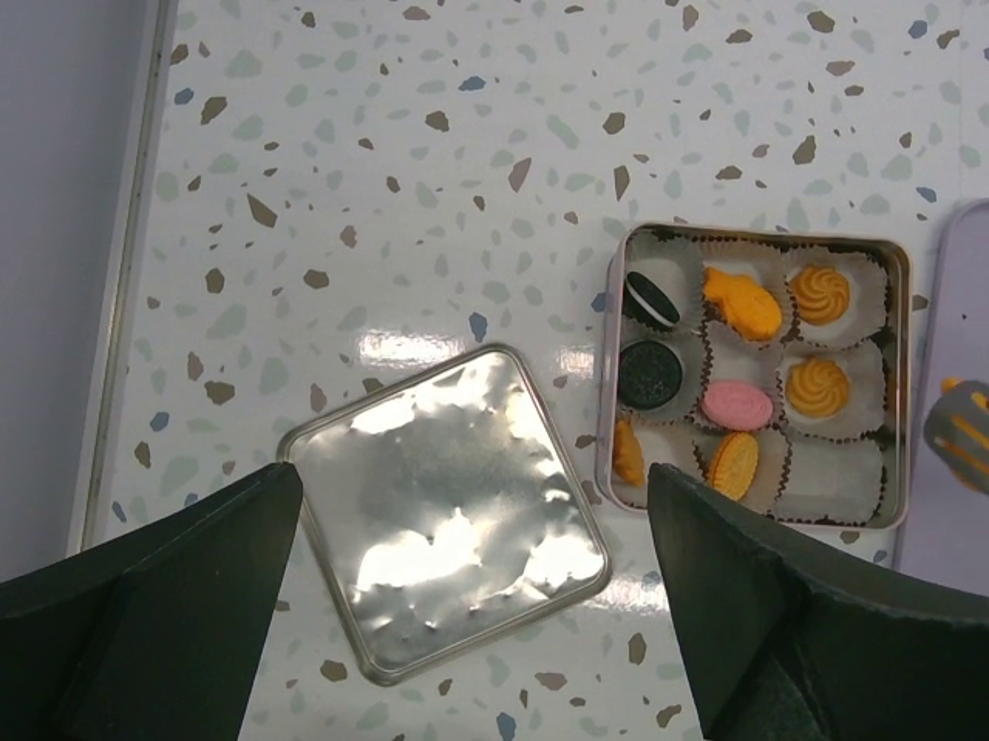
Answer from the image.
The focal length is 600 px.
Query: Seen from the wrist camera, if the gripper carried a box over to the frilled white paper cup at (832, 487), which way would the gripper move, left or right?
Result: right
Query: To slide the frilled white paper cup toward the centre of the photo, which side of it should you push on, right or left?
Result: right
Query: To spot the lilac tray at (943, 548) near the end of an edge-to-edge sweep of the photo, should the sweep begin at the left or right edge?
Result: left
